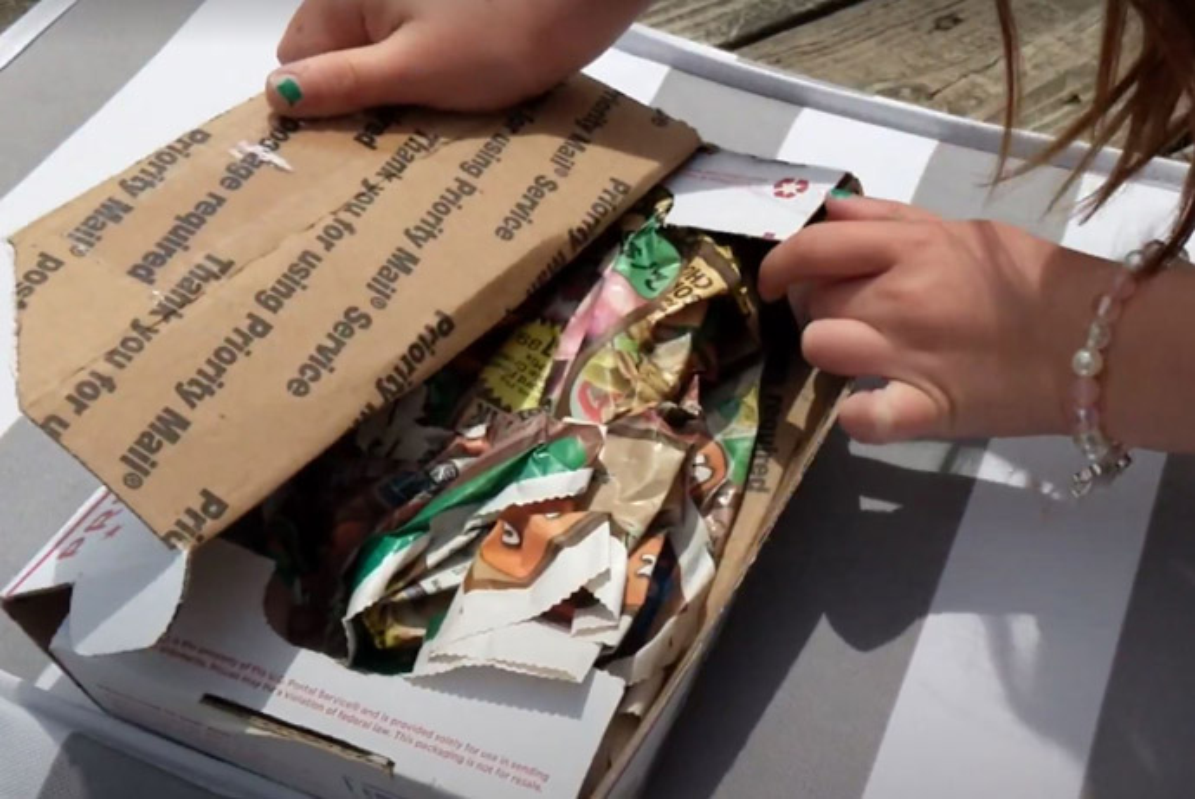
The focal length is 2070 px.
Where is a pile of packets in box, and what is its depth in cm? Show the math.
Position in the image: (541, 477)
Endpoints: (317, 649), (759, 305)
Size in the image = √((759 − 317)² + (649 − 305)²) = 560 px
Real size ≈ 14.8 cm
Depth = focal length × real size / size in the image = 2070 × 14.8 / 560 = 54.7 cm
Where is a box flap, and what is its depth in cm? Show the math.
Position in the image: (300, 281)
Endpoints: (25, 411), (669, 120)
Size in the image = √((669 − 25)² + (411 − 120)²) = 707 px
Real size ≈ 18.2 cm
Depth = focal length × real size / size in the image = 2070 × 18.2 / 707 = 53.3 cm
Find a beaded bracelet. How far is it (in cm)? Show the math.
Position in the image: (1091, 370)
Endpoints: (1081, 496), (1130, 253)
Size in the image = √((1130 − 1081)² + (496 − 253)²) = 248 px
Real size ≈ 6.7 cm
Depth = focal length × real size / size in the image = 2070 × 6.7 / 248 = 55.9 cm
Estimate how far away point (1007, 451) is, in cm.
60.9
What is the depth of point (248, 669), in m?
0.509
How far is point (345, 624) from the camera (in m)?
0.523
